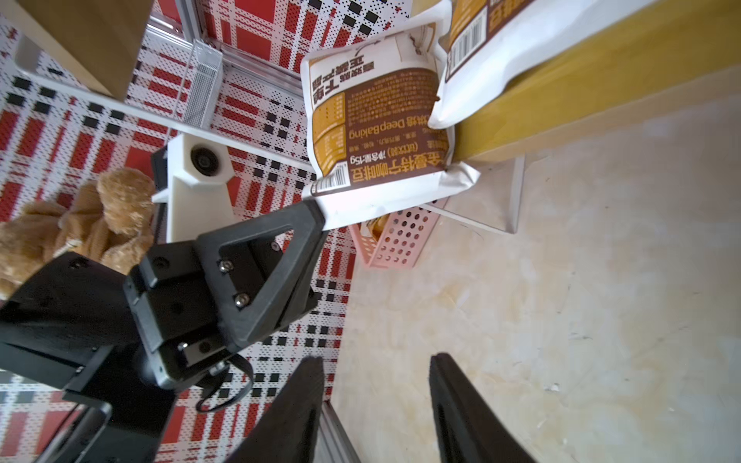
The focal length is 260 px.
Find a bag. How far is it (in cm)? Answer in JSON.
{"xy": [379, 158], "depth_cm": 12.3}
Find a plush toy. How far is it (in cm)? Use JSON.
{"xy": [101, 228], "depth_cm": 41.8}
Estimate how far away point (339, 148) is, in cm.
13.1
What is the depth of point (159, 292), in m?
0.14
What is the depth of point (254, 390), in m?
0.61
